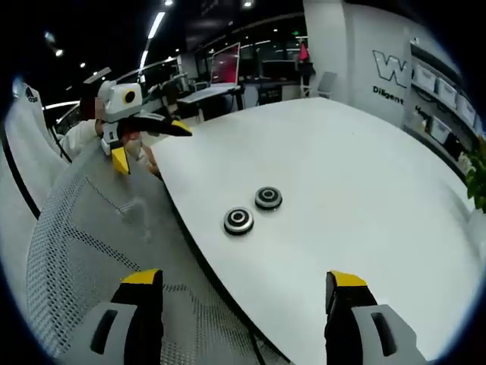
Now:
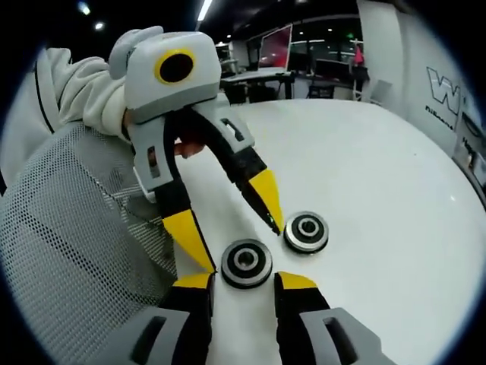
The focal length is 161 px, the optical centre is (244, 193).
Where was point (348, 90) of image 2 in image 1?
[296, 87]
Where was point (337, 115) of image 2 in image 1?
[283, 116]
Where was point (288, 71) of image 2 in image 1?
[239, 85]
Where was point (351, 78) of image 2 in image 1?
[297, 74]
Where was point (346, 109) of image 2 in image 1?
[291, 109]
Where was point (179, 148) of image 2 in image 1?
moved
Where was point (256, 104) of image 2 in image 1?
[211, 120]
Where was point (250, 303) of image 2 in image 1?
[246, 243]
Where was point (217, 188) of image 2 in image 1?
[205, 187]
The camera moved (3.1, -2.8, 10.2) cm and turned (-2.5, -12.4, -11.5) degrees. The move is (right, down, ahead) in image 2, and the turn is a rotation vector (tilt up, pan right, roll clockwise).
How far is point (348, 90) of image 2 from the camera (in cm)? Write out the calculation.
Match in image 1: (296, 87)
Lens distortion: too large to triangulate
Estimated depth ~ 158.0 cm
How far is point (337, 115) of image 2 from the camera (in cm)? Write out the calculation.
Match in image 1: (283, 116)
Lens distortion: too large to triangulate
Estimated depth ~ 41.6 cm
